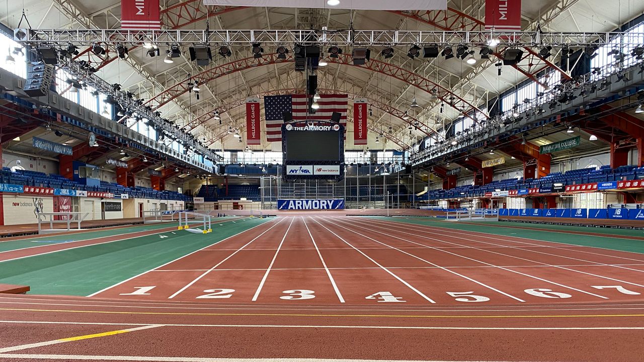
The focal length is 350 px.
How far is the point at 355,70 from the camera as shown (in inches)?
1610

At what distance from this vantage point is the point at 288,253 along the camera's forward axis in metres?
11.6

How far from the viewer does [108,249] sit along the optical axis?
1151 cm

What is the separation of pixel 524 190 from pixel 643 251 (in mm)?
25801

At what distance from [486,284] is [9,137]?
29.7 m

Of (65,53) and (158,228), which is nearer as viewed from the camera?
(65,53)

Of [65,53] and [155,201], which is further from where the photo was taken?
[155,201]

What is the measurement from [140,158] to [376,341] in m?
44.4

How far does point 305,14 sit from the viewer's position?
31375 mm

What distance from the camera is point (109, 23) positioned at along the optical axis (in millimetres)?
22750

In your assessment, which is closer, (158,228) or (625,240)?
(625,240)

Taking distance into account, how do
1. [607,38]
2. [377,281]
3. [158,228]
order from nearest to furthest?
1. [377,281]
2. [607,38]
3. [158,228]

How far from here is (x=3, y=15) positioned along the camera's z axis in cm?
1984

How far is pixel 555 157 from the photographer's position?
36312 millimetres

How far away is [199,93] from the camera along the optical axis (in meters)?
40.0

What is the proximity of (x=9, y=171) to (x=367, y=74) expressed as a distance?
34.1 m

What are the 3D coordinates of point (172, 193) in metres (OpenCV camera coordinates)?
(-22.87, 1.88, 53.12)

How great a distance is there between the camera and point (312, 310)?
4.35 m

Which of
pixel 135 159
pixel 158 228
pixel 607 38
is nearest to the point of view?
pixel 607 38

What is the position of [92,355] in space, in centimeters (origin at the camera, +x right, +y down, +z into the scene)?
(-157, 119, 238)

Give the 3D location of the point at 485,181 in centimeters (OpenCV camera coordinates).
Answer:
(2154, 3, 4588)

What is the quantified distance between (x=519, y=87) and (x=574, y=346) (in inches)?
1442

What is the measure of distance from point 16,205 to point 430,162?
4340 centimetres
